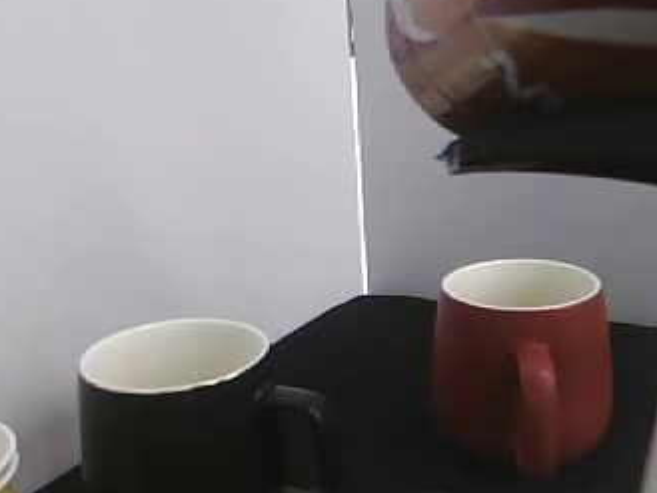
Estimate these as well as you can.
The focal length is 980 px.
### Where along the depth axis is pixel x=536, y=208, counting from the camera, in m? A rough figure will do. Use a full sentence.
Along the camera's viewing axis, pixel x=536, y=208 is 0.71 metres out.

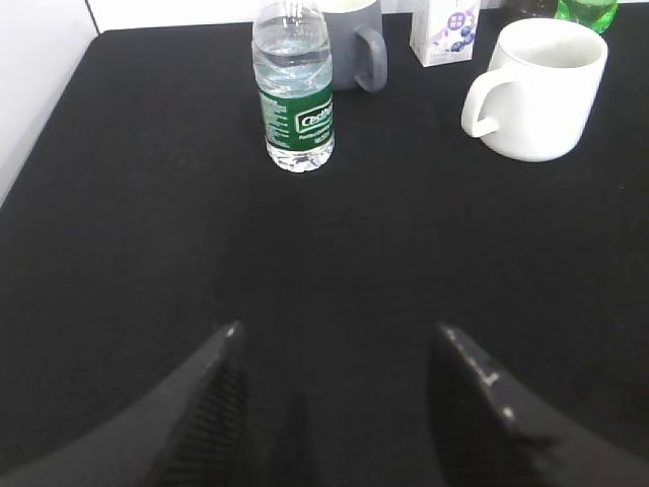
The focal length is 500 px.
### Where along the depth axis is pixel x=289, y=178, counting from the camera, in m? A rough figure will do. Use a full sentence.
Along the camera's viewing axis, pixel x=289, y=178 is 0.42 metres out.

